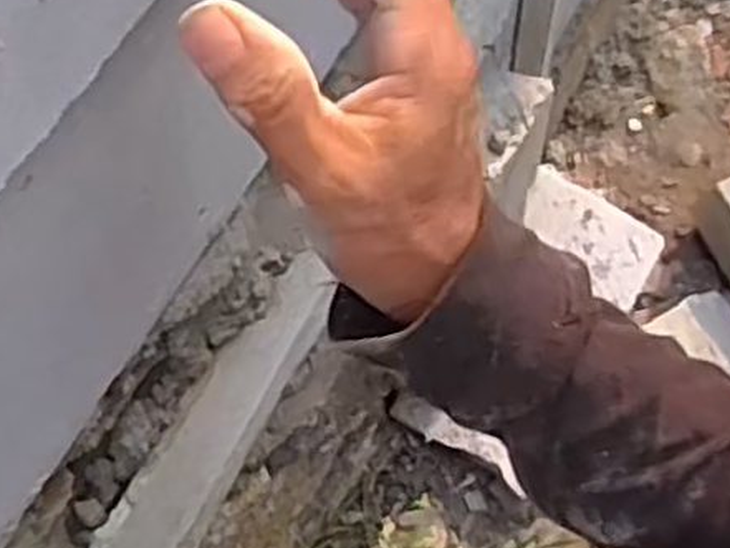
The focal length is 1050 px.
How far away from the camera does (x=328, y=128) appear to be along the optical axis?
0.28m

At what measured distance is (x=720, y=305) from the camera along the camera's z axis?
1.35 metres

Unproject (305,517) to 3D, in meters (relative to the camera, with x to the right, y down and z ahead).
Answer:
(-0.062, 0.254, 1.090)

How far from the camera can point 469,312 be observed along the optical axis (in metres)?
0.31

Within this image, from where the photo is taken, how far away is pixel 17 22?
0.31 meters

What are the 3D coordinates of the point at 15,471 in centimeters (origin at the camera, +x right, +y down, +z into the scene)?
(-16.1, 9.1, 48.4)

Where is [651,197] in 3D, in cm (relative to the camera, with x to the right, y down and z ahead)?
(39.7, -10.5, 144.7)

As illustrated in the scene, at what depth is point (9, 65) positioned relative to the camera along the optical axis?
31.6cm

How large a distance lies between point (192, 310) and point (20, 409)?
4.59 inches

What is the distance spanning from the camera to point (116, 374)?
1.745 feet

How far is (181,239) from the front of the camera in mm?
519

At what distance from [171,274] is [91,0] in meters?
0.21

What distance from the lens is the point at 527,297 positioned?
31.6cm

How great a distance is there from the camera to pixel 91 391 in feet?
1.69
